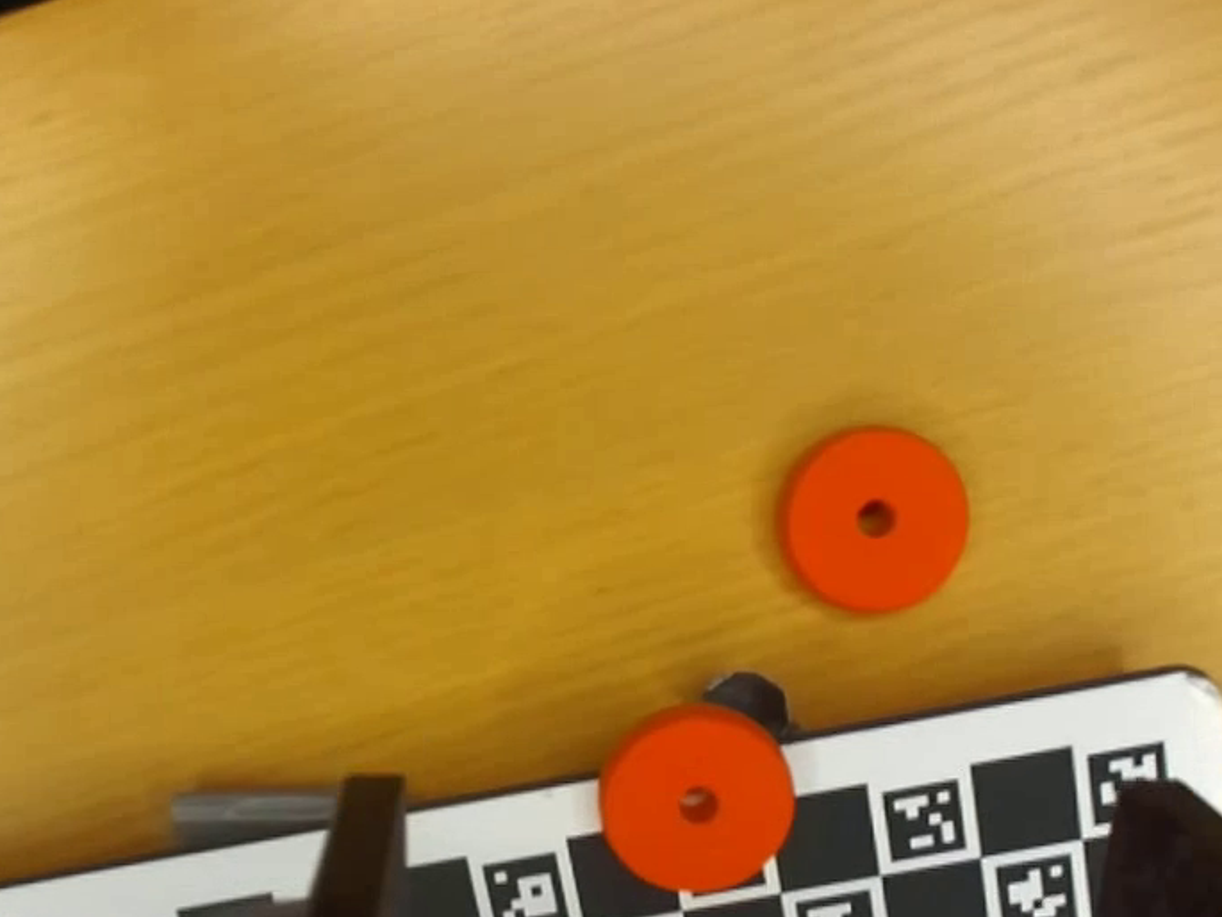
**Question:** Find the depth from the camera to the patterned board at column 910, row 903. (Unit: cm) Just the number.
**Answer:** 26.3

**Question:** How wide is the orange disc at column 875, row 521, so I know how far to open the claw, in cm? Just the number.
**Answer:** 3.7

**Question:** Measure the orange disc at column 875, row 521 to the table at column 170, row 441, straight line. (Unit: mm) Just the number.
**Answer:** 145

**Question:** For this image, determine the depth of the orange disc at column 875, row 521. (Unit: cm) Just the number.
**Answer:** 26.6

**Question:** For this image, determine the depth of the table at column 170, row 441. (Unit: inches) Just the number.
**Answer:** 10.6

